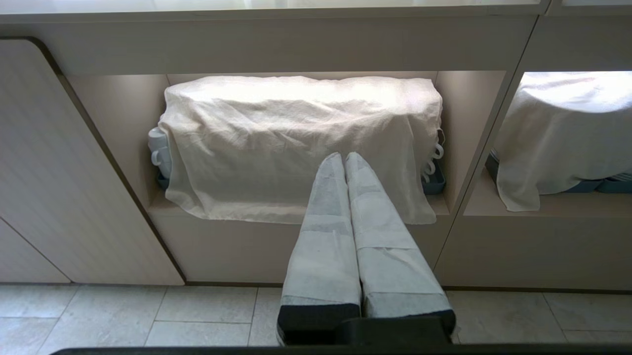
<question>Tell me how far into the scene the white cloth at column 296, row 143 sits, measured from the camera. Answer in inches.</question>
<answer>Roughly 32.2 in.</answer>
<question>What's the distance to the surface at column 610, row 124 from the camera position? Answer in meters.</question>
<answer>Roughly 0.740 m.</answer>
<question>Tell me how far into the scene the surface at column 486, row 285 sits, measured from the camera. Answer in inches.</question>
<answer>Roughly 41.9 in.</answer>
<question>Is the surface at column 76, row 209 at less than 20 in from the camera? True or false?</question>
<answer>False.</answer>
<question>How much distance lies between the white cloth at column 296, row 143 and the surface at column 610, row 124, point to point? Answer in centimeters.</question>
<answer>Roughly 73.5 cm.</answer>
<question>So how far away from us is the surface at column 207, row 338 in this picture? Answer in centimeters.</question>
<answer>Roughly 102.2 cm.</answer>
